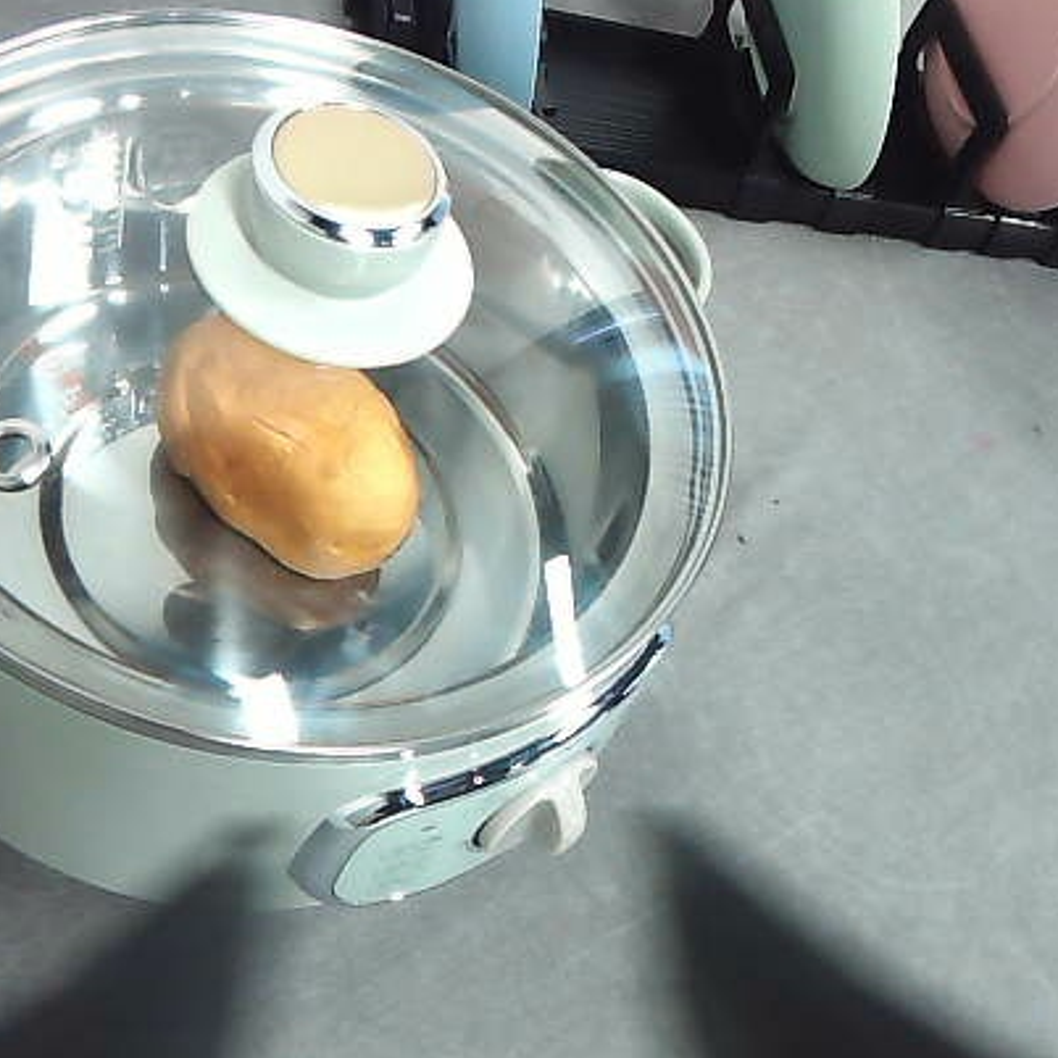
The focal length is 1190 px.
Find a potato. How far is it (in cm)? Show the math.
Position in the image: (293, 446)
Edges: (162, 403), (418, 509)
Apparent span = sqrt((418 - 162)^2 + (509 - 403)^2) = 277 px
Real span ≈ 8.2 cm
Depth = focal length * real span / apparent span = 1190 * 8.2 / 277 = 35.2 cm
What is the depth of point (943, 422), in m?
0.584
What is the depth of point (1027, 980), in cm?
43.7
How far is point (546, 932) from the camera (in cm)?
39.8
